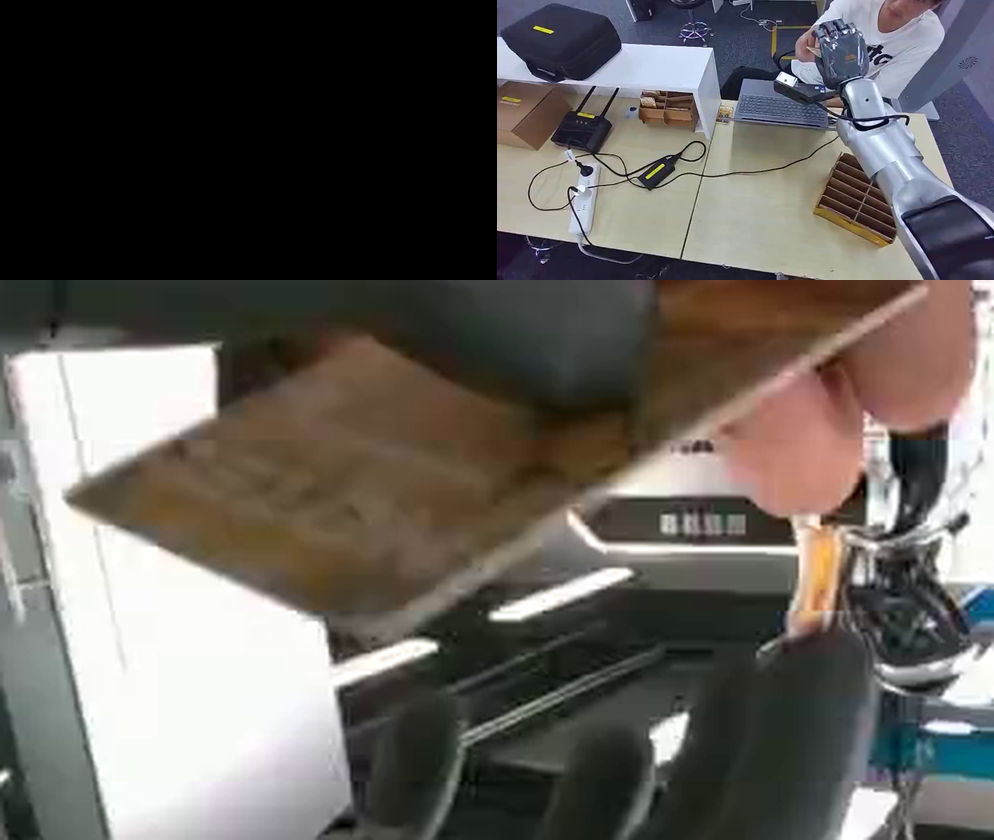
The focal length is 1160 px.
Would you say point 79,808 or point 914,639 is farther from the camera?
point 79,808
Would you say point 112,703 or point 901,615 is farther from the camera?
point 112,703
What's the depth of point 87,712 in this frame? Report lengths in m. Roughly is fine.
3.4 m
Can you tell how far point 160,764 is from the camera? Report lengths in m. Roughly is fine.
3.6 m
